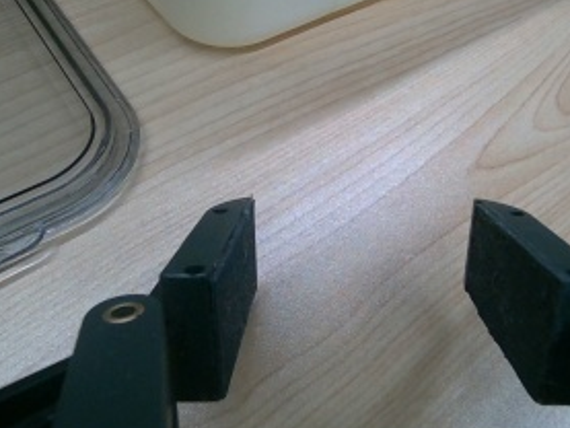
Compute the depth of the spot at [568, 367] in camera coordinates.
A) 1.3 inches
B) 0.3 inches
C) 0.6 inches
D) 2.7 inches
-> D)
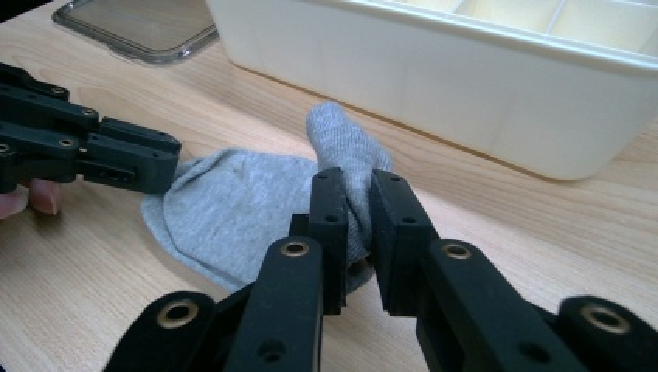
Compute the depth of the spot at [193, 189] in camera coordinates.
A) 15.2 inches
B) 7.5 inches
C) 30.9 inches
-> B)
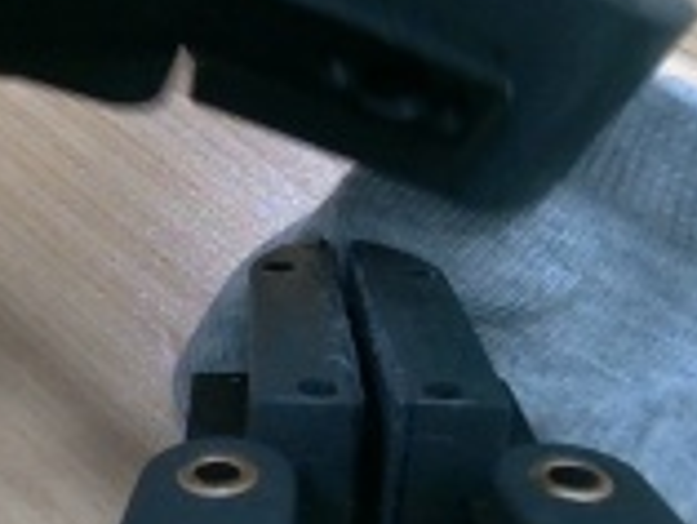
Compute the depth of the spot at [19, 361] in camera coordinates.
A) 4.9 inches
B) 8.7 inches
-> A)
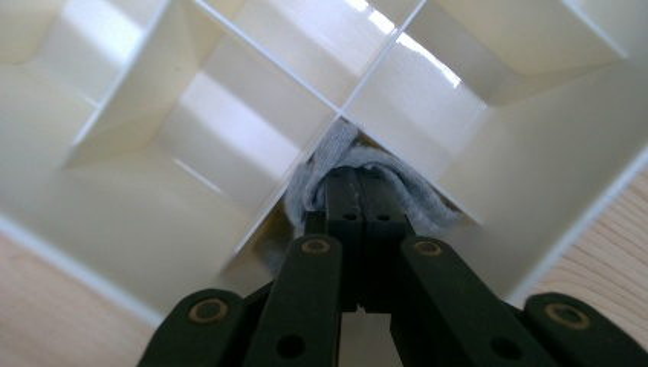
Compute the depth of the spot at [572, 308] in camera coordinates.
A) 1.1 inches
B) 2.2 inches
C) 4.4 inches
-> B)
